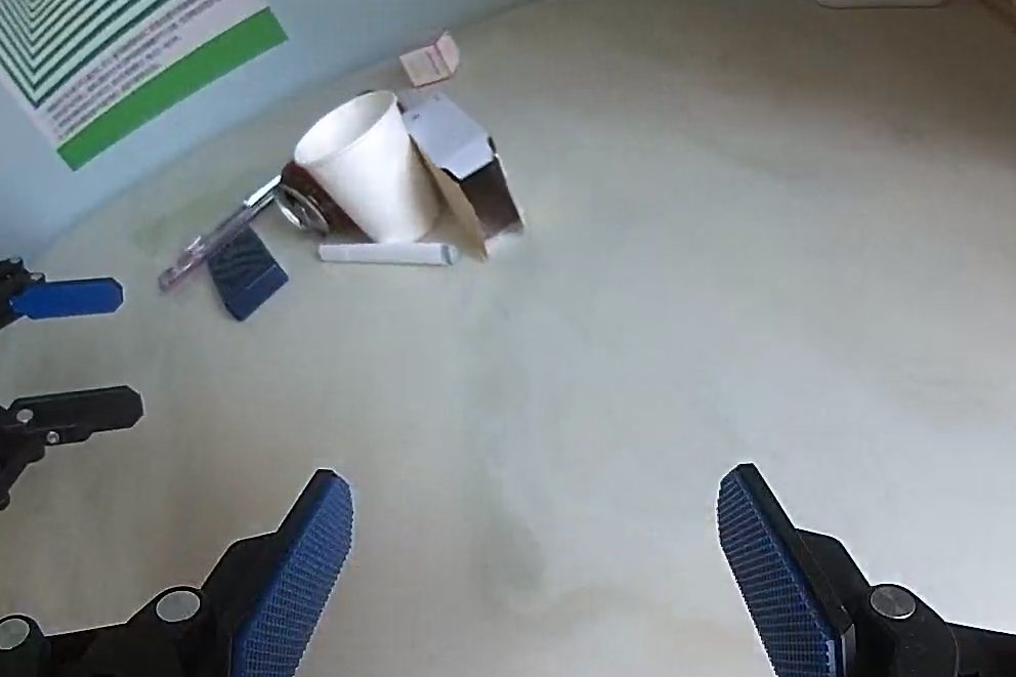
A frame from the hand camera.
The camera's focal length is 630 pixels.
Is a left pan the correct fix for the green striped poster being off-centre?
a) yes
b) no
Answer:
a) yes
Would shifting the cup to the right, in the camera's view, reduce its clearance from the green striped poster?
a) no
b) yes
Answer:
a) no
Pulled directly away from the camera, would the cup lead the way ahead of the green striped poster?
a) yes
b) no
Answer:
b) no
